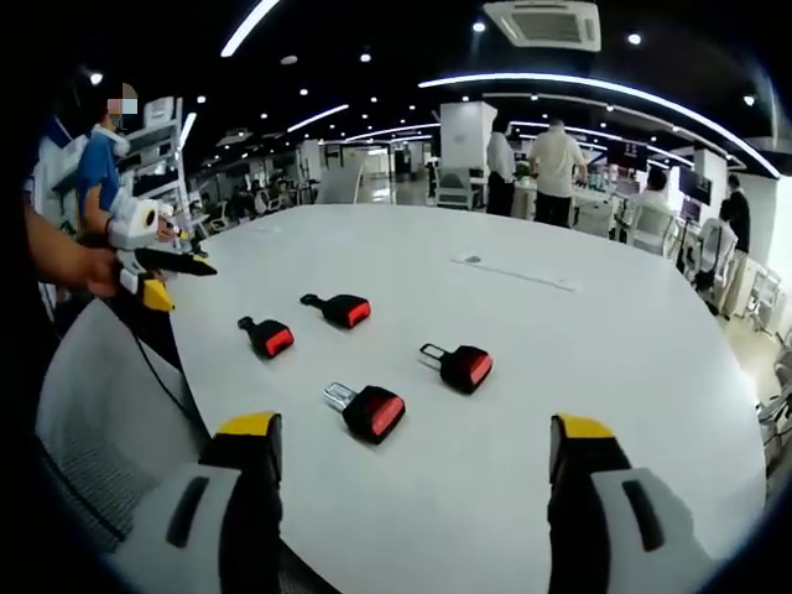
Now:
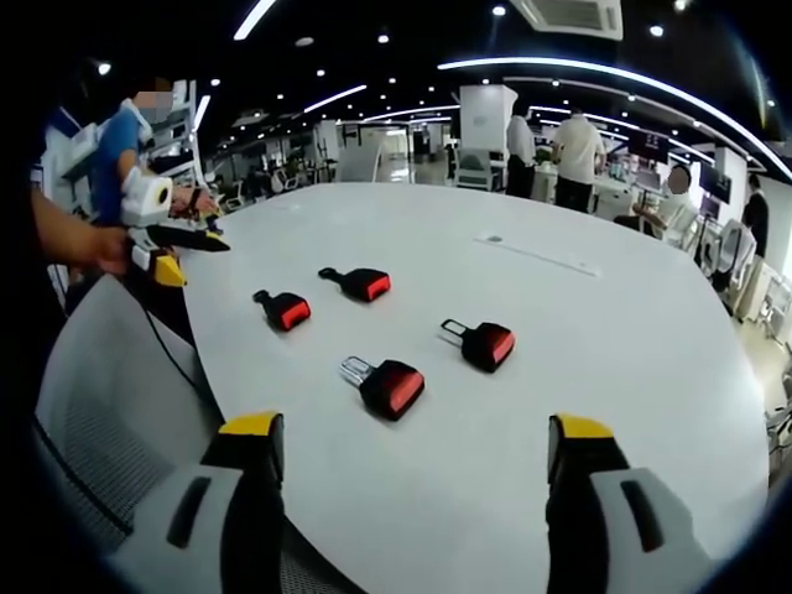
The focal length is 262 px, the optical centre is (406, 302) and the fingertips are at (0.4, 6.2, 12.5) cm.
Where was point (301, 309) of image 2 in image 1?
[284, 337]
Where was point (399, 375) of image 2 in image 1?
[380, 400]
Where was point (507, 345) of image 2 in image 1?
[485, 367]
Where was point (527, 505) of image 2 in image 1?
[512, 517]
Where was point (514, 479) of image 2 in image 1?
[497, 494]
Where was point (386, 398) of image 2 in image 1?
[369, 422]
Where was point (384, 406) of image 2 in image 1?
[366, 430]
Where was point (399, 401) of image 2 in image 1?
[380, 425]
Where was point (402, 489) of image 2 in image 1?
[387, 508]
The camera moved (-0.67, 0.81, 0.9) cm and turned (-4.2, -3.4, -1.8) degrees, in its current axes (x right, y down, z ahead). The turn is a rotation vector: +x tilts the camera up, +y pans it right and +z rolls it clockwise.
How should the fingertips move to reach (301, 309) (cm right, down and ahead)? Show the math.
Same point in image 1: (284, 337)
Lens distortion: small
Without the rotation = (284, 337) rotated by (4.2, 3.4, 1.8) degrees = (302, 313)
Parallax in y = 313 - 309 = 4 px, too small to triangulate
Depth: about 34.3 cm
Right of the camera: about -14.5 cm
Down from the camera: about 1.0 cm
From the fingertips = (right, down, depth) - fingertips = (-14.5, 1.0, 34.3) - (0.4, 6.2, 12.5) = (-14.9, -5.2, 21.8) cm
Would closing now pinch that exact spot? no
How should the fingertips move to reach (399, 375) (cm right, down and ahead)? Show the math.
Same point in image 1: (380, 400)
Lens distortion: small
Without the rotation = (380, 400) rotated by (4.2, 3.4, 1.8) degrees = (393, 378)
Parallax in x = 393 - 399 = -6 px, too small to triangulate
Depth: about 23.1 cm
Right of the camera: about -0.6 cm
Down from the camera: about 6.6 cm
From the fingertips = (right, down, depth) - fingertips = (-0.6, 6.6, 23.1) - (0.4, 6.2, 12.5) = (-1.0, 0.4, 10.6) cm
Would closing now pinch that exact spot? no
